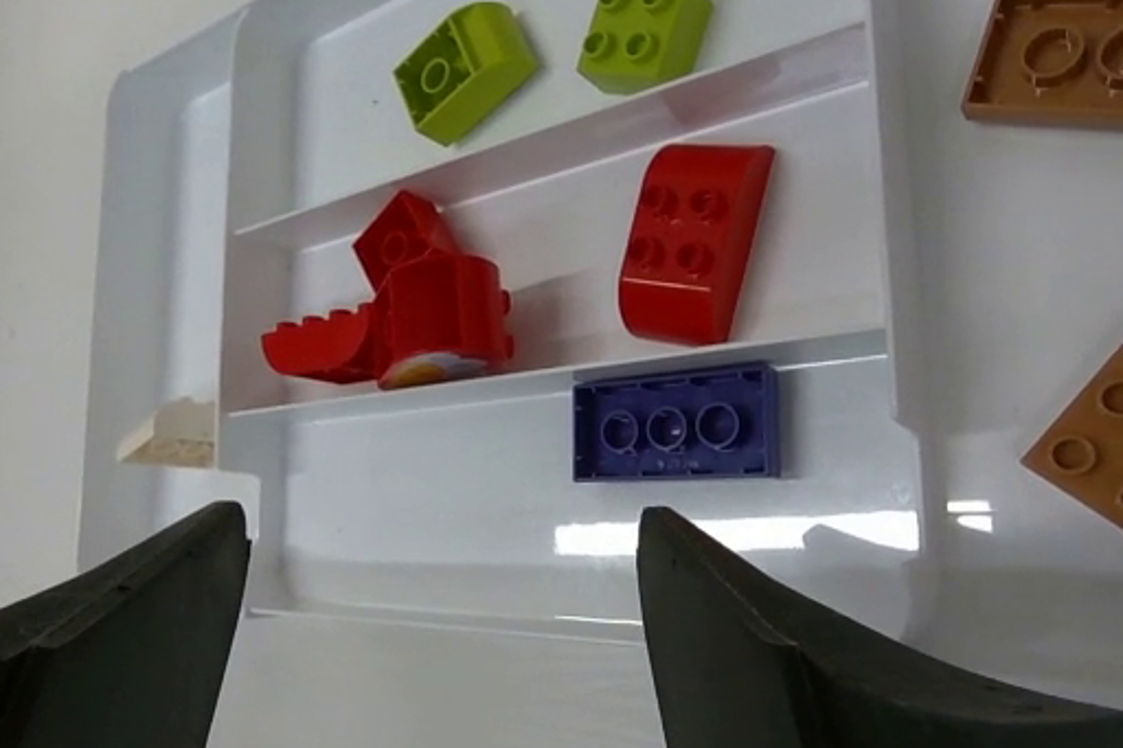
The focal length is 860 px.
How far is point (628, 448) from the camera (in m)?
0.263
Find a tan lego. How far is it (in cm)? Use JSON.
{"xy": [1093, 455], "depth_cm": 19.3}
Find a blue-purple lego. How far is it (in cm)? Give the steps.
Pixel: (707, 422)
Opposite edges: (576, 426), (778, 420)
Apparent span = √((778 - 576)² + (426 - 420)²) = 202 px
Physical span ≈ 6.3 cm
Depth = focal length × physical span / apparent span = 860 × 6.3 / 202 = 26.8 cm
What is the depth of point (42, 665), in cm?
8.1
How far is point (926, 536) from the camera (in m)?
0.220
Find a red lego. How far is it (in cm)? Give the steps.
Pixel: (702, 191)
Opposite edges: (665, 341), (714, 145)
Apparent span = √((714 - 665)² + (341 - 145)²) = 202 px
Physical span ≈ 5.9 cm
Depth = focal length × physical span / apparent span = 860 × 5.9 / 202 = 25.1 cm
